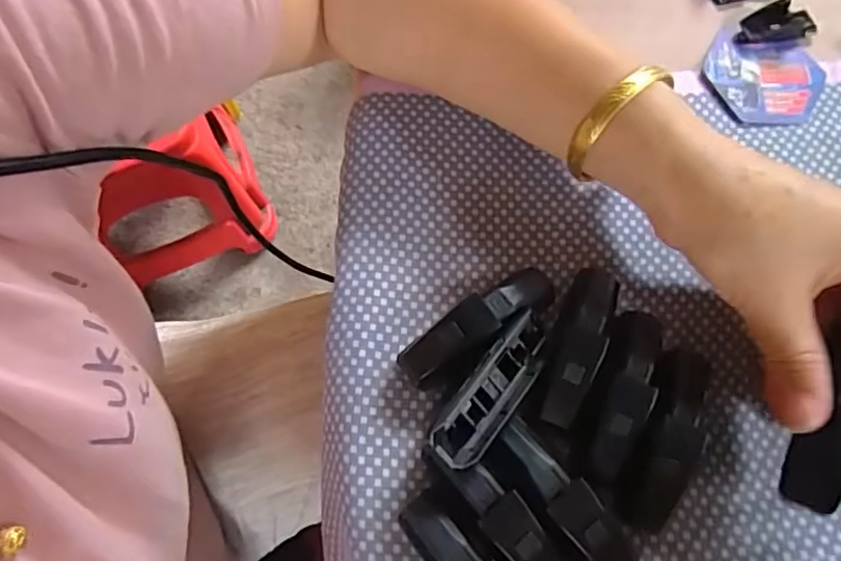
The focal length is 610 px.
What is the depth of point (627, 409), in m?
0.234
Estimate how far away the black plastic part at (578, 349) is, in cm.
25.1
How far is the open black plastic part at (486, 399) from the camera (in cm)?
23.3
